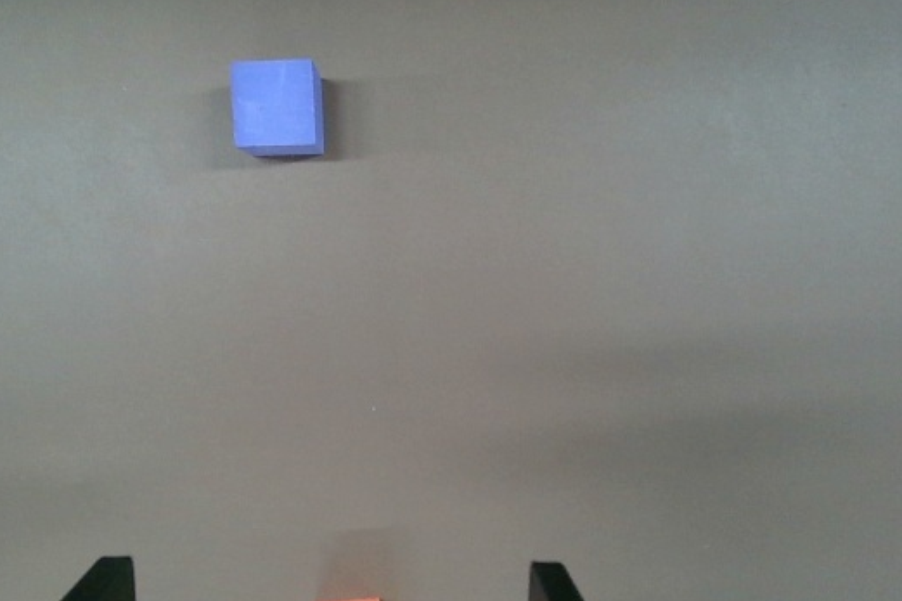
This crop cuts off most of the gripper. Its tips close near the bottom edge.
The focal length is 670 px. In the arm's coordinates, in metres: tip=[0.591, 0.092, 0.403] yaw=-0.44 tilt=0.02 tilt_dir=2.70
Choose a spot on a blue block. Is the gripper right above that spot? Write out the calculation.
Blue block: at (276, 92)
Going straight down, the gripper lands at: (376, 344)
Offset right in the image ≈ -0.067 m
Offset up in the image ≈ 0.193 m
Image right, in the arm's axes = (cos(yaw), sin(yaw)) = (cos(-0.44), sin(-0.44)) = (0.905, -0.426)
Image up, in the arm's axes = (-sin(yaw), cos(yaw)) = (0.426, 0.905)
Move = offset right × image right + offset up × image up = -0.067 × (0.905, -0.426) + 0.193 × (0.426, 0.905) = (0.022, 0.203) m
Target = tip + move = (0.591, 0.092) + (0.022, 0.203) = (0.613, 0.295) m
Length of the move = √(0.022² + 0.203²) = 0.204 m
Lined up (within 0.02 m)? 0.204 ≥ 0.02, so no
